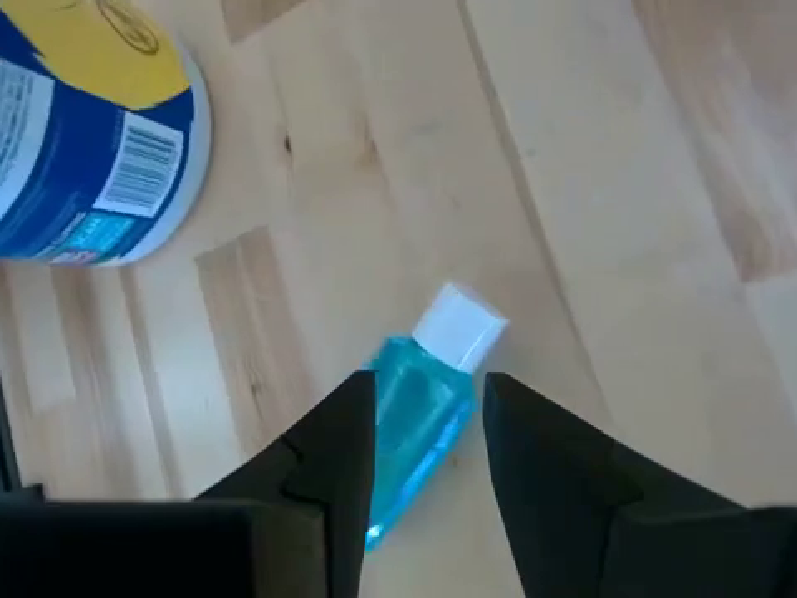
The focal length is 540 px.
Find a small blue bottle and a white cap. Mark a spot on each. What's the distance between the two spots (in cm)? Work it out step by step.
Small blue bottle: pixel (424, 364), depth ≈ 15.0 cm
White cap: pixel (462, 324), depth ≈ 14.8 cm
Offset in the image plane ≈ 1.5 cm
Depth offset = 15.0 - 14.8 = 0.2 cm
Distance = √(offset in the image plane² + depth offset²) = √(1.5² + 0.2²) = 1.5 cm
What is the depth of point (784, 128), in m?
0.137
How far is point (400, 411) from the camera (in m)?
0.151
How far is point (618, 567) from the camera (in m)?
0.057
